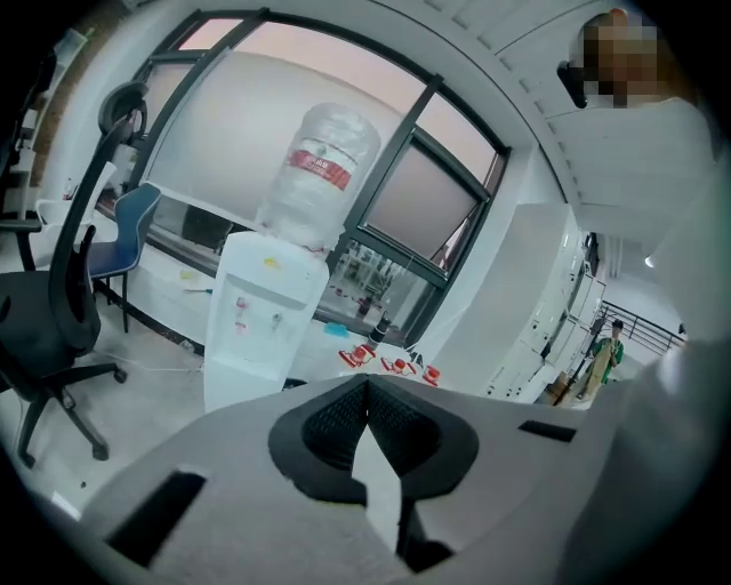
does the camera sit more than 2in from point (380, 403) Yes.
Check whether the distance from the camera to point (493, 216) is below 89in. Yes.
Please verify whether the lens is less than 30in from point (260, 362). Yes.
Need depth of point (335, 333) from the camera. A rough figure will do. 45in.
